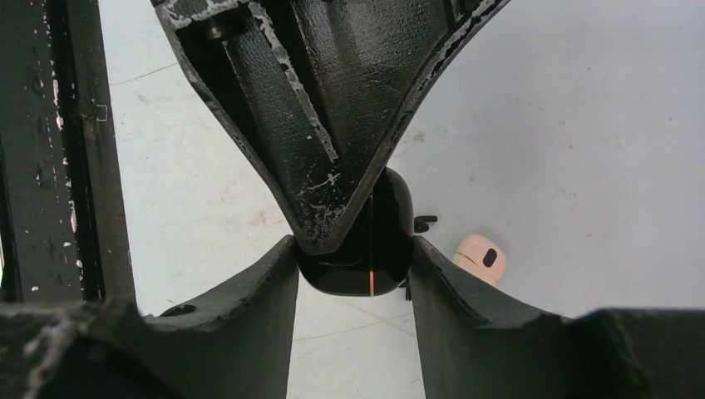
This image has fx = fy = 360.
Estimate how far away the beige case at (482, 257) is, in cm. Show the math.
Real size ≈ 5.1 cm
Endpoints: (460, 245), (504, 270)
Size in pixels = √((504 − 460)² + (270 − 245)²) = 51 px
Distance = focal length × real size / size in pixels = 360 × 5.1 / 51 = 36.0 cm
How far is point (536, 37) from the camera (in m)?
0.39
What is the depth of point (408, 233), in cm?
13.1
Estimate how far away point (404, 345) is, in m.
0.35
